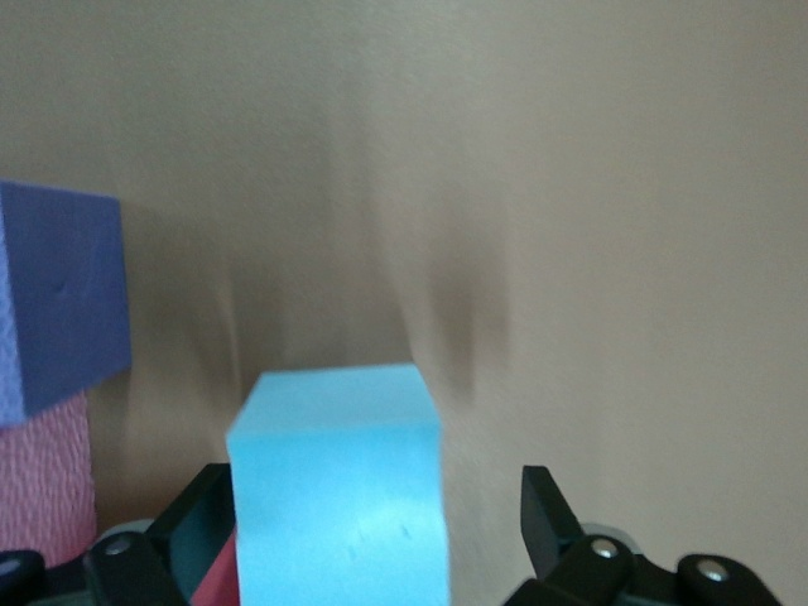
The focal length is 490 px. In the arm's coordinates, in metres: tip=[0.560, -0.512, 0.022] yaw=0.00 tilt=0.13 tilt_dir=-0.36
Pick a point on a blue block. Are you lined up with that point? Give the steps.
Blue block: pixel (335, 448)
Spot straight below the gripper: (377, 493)
Error right in the image ≈ -0.011 m
Error up in the image ≈ 0.032 m
Image right, in the arm's axes = (cos(yaw), sin(yaw)) = (cos(0.00), sin(0.00)) = (1.000, 0.000)
Image up, in the arm's axes = (-sin(yaw), cos(yaw)) = (0.000, 1.000)
Move = error right × image right + error up × image up = -0.011 × (1.000, 0.000) + 0.032 × (0.000, 1.000) = (-0.011, 0.032) m
New position = tip + move = (0.560, -0.512) + (-0.011, 0.032) = (0.549, -0.480) m
Length of the move = √((-0.011)² + 0.032²) = 0.034 m
Lined up (within 0.02 m)? 0.034 ≥ 0.02, so no
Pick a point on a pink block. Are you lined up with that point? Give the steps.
Pink block: pixel (46, 479)
Spot straight below the gripper: (377, 493)
Error right in the image ≈ -0.106 m
Error up in the image ≈ 0.010 m
Image right, in the arm's axes = (cos(yaw), sin(yaw)) = (cos(0.00), sin(0.00)) = (1.000, 0.000)
Image up, in the arm's axes = (-sin(yaw), cos(yaw)) = (0.000, 1.000)
Move = error right × image right + error up × image up = -0.106 × (1.000, 0.000) + 0.010 × (0.000, 1.000) = (-0.106, 0.010) m
New position = tip + move = (0.560, -0.512) + (-0.106, 0.010) = (0.454, -0.502) m
Length of the move = √((-0.106)² + 0.010²) = 0.106 m
Lined up (within 0.02 m)? 0.106 ≥ 0.02, so no
